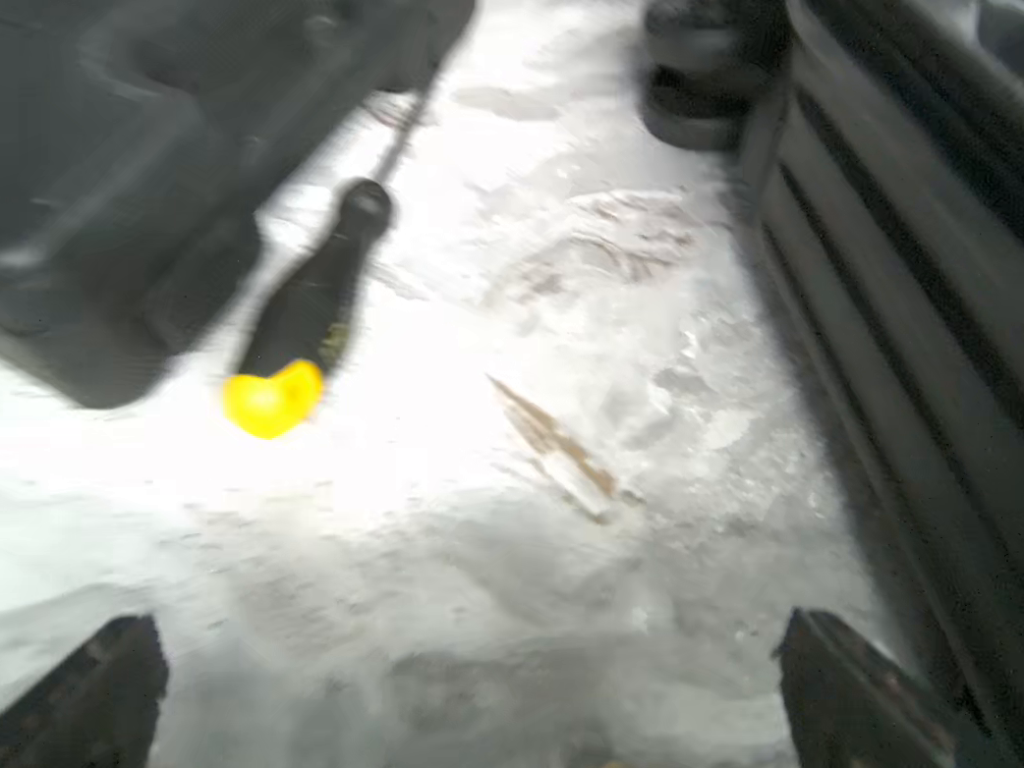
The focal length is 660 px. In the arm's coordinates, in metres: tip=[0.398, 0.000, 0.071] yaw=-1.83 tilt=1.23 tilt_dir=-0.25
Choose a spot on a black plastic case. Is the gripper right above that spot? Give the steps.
Black plastic case: at (22, 115)
Where the gripper would land: (488, 758)
Error right in the picture ~ -0.120 m
Error up in the picture ~ 0.121 m
Picture right, in the arm's axes = (cos(yaw), sin(yaw)) = (cos(-1.83), sin(-1.83)) = (-0.256, -0.967)
Picture up, in the arm's axes = (-sin(yaw), cos(yaw)) = (0.967, -0.256)
Move = error right * picture right + error up * picture up = -0.120 * (-0.256, -0.967) + 0.121 * (0.967, -0.256) = (0.148, 0.085) m
New position = tip + move = (0.398, 0.000) + (0.148, 0.085) = (0.546, 0.085) m
Length of the move = sqrt(0.148**2 + 0.085**2) = 0.171 m
Lined up (within 0.02 m)? 0.171 >= 0.02, so no
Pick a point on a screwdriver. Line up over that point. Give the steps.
Screwdriver: at (297, 345)
Where the gripper would land: (488, 758)
Error right in the picture ~ -0.050 m
Error up in the picture ~ 0.085 m
Picture right, in the arm's axes = (cos(yaw), sin(yaw)) = (cos(-1.83), sin(-1.83)) = (-0.256, -0.967)
Picture up, in the arm's axes = (-sin(yaw), cos(yaw)) = (0.967, -0.256)
Move = error right * picture right + error up * picture up = -0.050 * (-0.256, -0.967) + 0.085 * (0.967, -0.256) = (0.095, 0.027) m
New position = tip + move = (0.398, 0.000) + (0.095, 0.027) = (0.493, 0.027) m
Length of the move = sqrt(0.095**2 + 0.027**2) = 0.099 m
Lined up before the move (within 0.02 m)? 0.099 >= 0.02, so no
